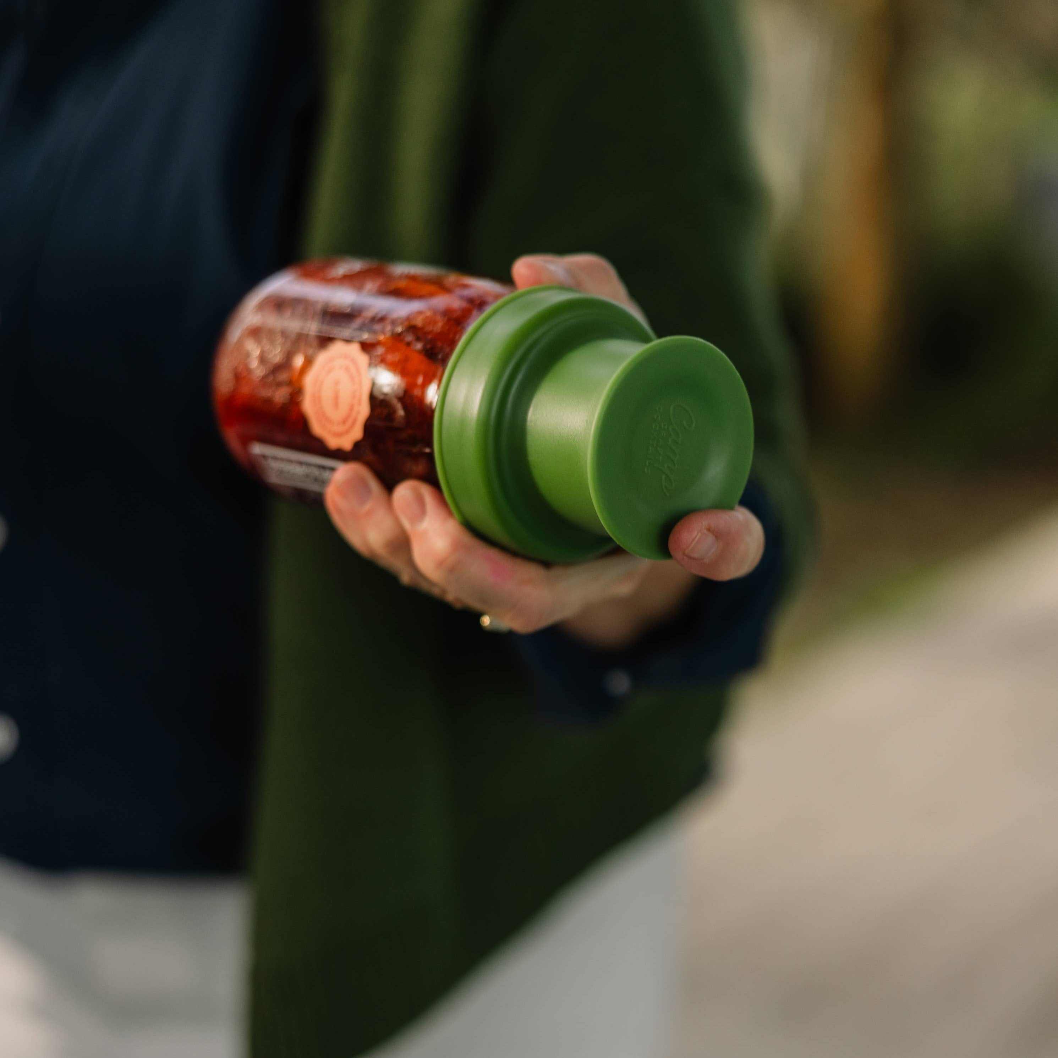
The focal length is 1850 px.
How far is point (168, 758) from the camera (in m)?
0.761
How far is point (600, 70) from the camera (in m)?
0.680
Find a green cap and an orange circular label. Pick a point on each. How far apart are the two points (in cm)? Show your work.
Green cap: at (586, 429), depth ≈ 53.4 cm
Orange circular label: at (338, 395), depth ≈ 59.7 cm
Gap across the image ≈ 8.0 cm
Depth gap = 59.7 - 53.4 = 6.3 cm
Total distance = sqrt(gap across the image^2 + depth gap^2) = sqrt(8.0^2 + 6.3^2) = 10.2 cm
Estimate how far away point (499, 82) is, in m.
0.689
